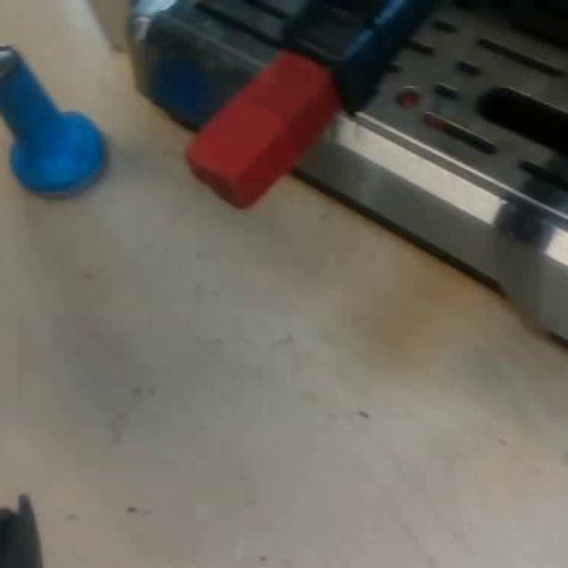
<question>Jaw opening for the red block?</question>
<answer>2.8 centimetres</answer>
<question>How long is the red block?</question>
<answer>5.3 centimetres</answer>
<question>Which is nearest the camera out of the red block and the blue tamper?</question>
<answer>the red block</answer>
<question>How distant is the red block at pixel (x=275, y=120) from the blue tamper at pixel (x=56, y=154)?</question>
<answer>22.3 centimetres</answer>
